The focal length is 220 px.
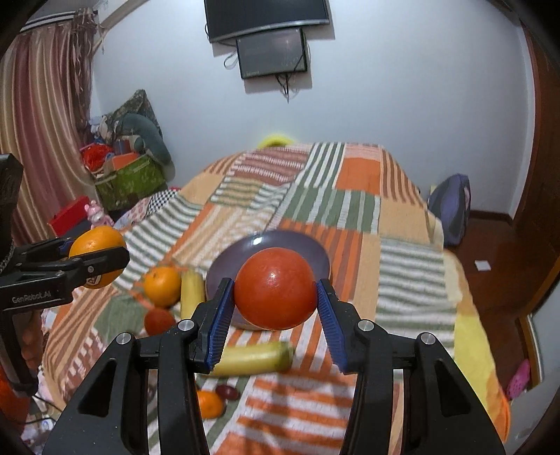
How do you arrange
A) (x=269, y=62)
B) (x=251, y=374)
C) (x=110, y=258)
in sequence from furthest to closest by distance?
(x=269, y=62)
(x=251, y=374)
(x=110, y=258)

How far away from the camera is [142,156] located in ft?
4.39

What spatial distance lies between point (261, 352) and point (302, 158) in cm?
54.5

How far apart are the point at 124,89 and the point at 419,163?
2324 mm

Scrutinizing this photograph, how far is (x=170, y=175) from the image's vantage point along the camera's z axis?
64.16 inches

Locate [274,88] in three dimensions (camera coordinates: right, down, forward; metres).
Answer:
(0.002, -0.864, 1.090)

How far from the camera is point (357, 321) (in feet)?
0.25

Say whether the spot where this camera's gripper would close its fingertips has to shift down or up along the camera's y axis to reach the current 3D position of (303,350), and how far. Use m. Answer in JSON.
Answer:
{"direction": "down", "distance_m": 0.101}

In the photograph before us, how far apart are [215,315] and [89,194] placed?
1.86m

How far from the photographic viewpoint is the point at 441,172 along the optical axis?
111.1 cm

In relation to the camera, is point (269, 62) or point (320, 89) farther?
point (320, 89)

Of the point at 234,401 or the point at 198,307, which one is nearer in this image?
the point at 198,307

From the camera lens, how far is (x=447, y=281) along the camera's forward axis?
0.872 feet

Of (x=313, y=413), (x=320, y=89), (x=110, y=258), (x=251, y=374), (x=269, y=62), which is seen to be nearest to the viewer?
(x=110, y=258)

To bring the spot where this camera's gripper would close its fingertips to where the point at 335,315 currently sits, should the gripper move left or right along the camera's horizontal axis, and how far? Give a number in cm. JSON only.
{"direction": "right", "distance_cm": 2.4}

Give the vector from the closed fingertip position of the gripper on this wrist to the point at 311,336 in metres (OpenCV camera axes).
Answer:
(0.044, 0.089, 0.108)

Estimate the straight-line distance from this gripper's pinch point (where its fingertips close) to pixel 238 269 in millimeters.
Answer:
227

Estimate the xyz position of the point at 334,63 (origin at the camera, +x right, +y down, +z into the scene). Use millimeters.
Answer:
(342, -959, 918)

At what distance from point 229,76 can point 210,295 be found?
134.1cm

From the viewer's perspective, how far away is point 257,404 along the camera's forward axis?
171 mm

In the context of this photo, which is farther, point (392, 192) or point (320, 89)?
point (320, 89)

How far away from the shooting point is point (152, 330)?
22.6 centimetres

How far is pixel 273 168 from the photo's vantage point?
584 mm

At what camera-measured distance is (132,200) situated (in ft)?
3.49

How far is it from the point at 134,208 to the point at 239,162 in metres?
0.77

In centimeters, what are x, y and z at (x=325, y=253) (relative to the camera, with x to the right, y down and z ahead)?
(7.7, 3.2, 32.0)

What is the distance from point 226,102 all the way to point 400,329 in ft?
4.75
